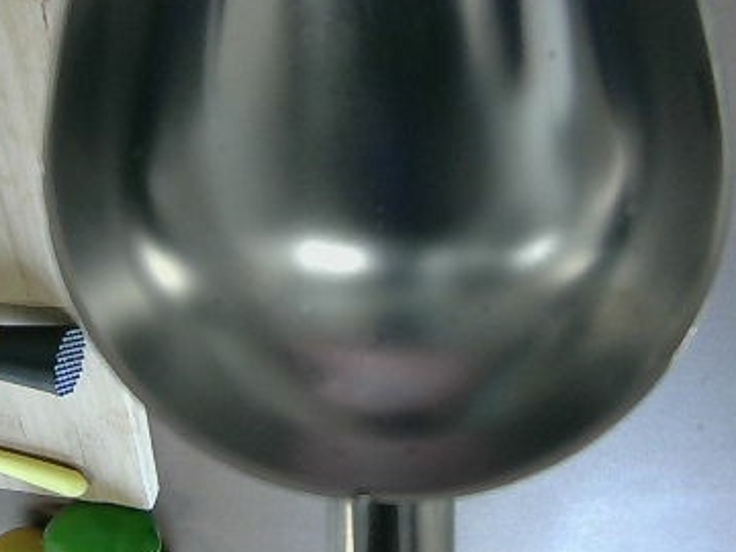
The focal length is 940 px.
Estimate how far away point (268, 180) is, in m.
0.137
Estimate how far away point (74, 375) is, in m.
0.437
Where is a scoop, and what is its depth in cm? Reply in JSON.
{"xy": [383, 148], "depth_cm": 13.6}
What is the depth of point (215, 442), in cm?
13.7
